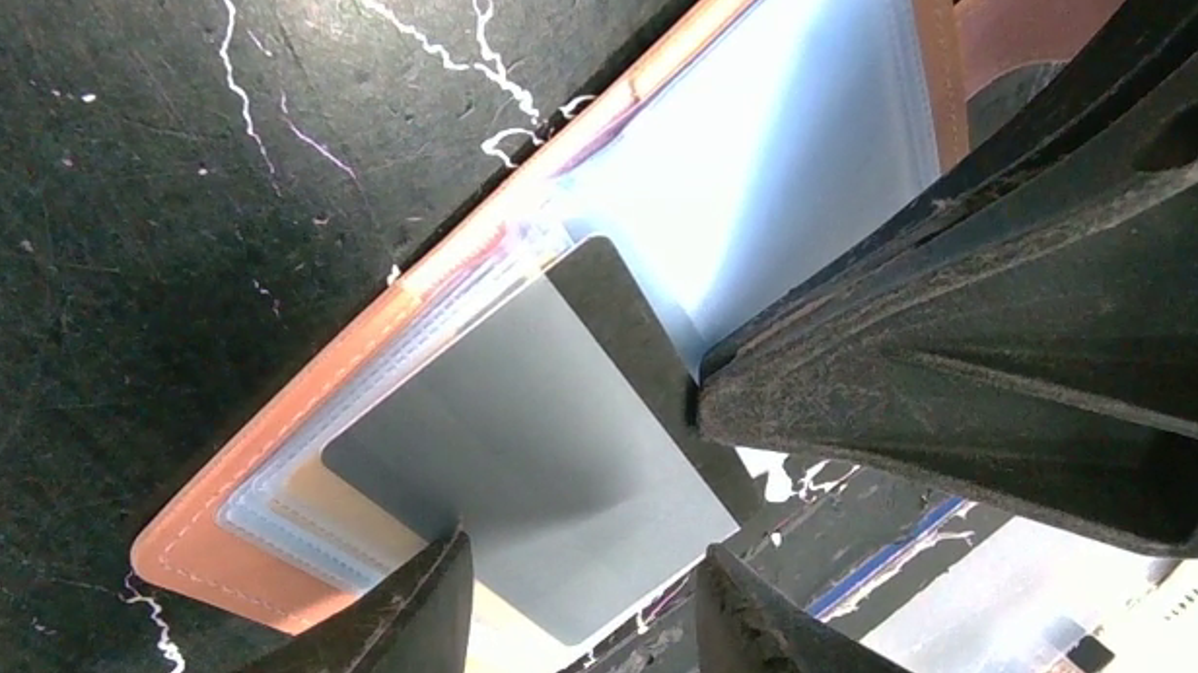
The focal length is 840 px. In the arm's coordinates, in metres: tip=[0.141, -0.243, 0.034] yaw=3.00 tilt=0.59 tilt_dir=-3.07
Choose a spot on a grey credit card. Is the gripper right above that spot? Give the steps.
Grey credit card: pixel (537, 458)
Spot straight below the gripper: (543, 506)
Error right in the picture ~ 0.000 m
Error up in the picture ~ 0.012 m
Picture right, in the arm's axes = (cos(yaw), sin(yaw)) = (cos(3.00), sin(3.00)) = (-0.990, 0.141)
Picture up, in the arm's axes = (-sin(yaw), cos(yaw)) = (-0.141, -0.990)
Move = error right * picture right + error up * picture up = 0.000 * (-0.990, 0.141) + 0.012 * (-0.141, -0.990) = (-0.002, -0.012) m
Target = tip + move = (0.141, -0.243) + (-0.002, -0.012) = (0.139, -0.255) m
Length of the move = sqrt((-0.002)**2 + (-0.012)**2) = 0.012 m
Lined up (within 0.02 m)? 0.012 < 0.02, so yes
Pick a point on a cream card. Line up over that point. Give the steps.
Cream card: pixel (504, 666)
Spot straight below the gripper: (543, 506)
Error right in the picture ~ -0.010 m
Error up in the picture ~ -0.052 m
Picture right, in the arm's axes = (cos(yaw), sin(yaw)) = (cos(3.00), sin(3.00)) = (-0.990, 0.141)
Picture up, in the arm's axes = (-sin(yaw), cos(yaw)) = (-0.141, -0.990)
Move = error right * picture right + error up * picture up = -0.010 * (-0.990, 0.141) + (-0.052) * (-0.141, -0.990) = (0.017, 0.050) m
Target = tip + move = (0.141, -0.243) + (0.017, 0.050) = (0.158, -0.193) m
Length of the move = sqrt(0.017**2 + 0.050**2) = 0.053 m
Lined up before moving (within 0.02 m)? 0.053 >= 0.02, so no
